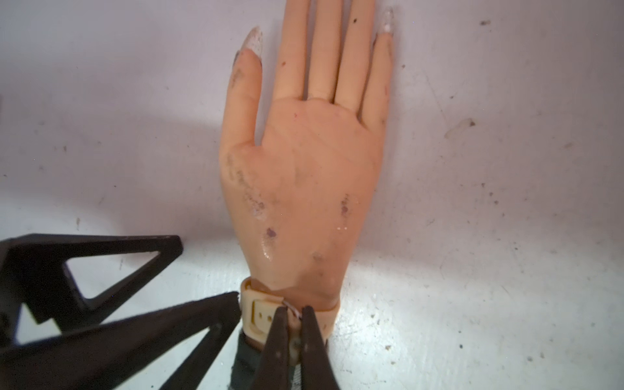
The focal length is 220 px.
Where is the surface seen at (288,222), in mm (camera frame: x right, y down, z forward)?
(-8, 13, 110)

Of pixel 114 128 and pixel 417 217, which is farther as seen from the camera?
pixel 114 128

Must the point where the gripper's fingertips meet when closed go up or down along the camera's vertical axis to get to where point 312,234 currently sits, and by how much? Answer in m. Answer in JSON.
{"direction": "up", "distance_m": 0.032}

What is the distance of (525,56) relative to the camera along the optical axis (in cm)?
11.9

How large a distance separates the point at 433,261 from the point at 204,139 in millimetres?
170

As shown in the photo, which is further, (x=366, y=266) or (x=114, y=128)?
(x=114, y=128)

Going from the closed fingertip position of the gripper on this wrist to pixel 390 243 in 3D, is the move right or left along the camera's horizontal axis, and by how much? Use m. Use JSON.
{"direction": "right", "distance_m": 0.053}

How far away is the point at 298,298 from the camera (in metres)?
0.110

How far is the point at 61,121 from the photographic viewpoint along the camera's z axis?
0.188 meters

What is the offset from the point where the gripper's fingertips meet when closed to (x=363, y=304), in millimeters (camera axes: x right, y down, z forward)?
(39, 16, 47)

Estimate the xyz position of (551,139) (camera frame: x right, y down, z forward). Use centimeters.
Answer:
(13.3, -2.8, 11.7)

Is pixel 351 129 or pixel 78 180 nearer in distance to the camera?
pixel 351 129

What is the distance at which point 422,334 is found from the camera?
135 mm

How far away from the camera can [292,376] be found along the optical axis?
0.086 m

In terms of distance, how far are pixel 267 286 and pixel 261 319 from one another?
15 mm

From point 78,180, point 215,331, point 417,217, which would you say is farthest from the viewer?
point 78,180

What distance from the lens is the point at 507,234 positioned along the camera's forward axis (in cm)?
12.3

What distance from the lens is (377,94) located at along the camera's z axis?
0.121m

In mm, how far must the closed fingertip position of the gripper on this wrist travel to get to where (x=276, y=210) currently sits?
48

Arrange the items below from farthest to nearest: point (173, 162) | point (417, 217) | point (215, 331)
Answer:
point (173, 162) → point (417, 217) → point (215, 331)

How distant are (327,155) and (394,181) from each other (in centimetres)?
4.9

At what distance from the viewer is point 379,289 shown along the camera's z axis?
13.9 centimetres

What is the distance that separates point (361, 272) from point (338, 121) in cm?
8.9

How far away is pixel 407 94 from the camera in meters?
0.130

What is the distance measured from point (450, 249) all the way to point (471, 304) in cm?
3.2

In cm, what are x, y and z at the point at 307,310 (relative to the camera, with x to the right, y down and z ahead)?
(0.2, 4.4, 8.9)
